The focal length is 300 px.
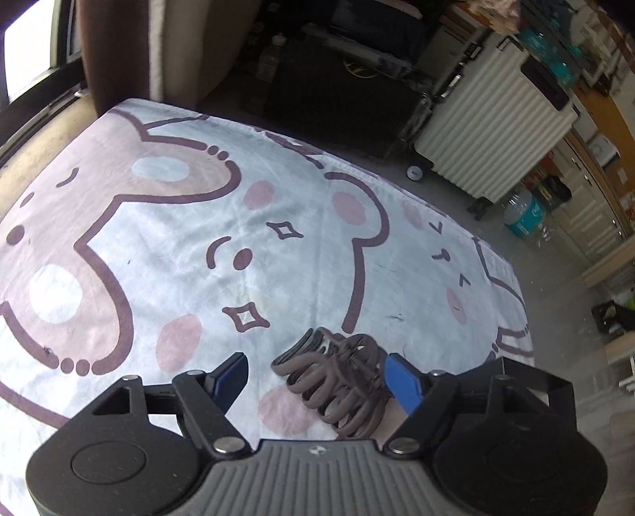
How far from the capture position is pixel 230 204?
27.9cm

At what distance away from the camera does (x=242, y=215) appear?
10.90 inches

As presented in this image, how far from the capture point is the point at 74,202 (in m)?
0.212

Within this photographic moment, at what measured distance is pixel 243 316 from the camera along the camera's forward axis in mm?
228

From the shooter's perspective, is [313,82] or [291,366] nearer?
[291,366]

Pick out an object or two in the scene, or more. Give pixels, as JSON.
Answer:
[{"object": "clip", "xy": [337, 381]}]

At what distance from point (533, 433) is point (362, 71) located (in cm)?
73.1

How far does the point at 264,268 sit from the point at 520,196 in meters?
1.137

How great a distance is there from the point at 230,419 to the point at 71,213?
24.1 centimetres

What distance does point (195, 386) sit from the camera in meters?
0.089

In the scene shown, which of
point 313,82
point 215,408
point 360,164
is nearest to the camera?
point 215,408

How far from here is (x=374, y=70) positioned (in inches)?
21.52

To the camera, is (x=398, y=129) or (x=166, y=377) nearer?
(x=166, y=377)

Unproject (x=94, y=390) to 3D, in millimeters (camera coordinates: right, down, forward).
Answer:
(-155, 70, 155)

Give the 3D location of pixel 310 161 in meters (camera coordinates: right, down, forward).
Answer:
(-0.008, -0.163, 0.351)

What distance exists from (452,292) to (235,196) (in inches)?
11.12

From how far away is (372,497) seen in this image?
4.5 centimetres

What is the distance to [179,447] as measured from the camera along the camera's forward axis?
2.20 inches
